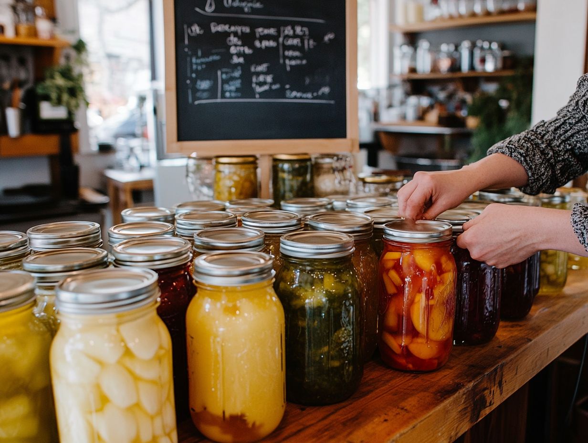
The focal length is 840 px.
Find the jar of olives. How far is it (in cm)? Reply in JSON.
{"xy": [320, 316], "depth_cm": 86.5}
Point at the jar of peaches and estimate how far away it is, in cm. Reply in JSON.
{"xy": [417, 295], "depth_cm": 93.4}
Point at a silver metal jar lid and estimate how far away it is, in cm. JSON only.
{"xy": [107, 291], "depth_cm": 72.4}
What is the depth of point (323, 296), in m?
0.861
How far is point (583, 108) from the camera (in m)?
1.233
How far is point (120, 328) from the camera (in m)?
0.728
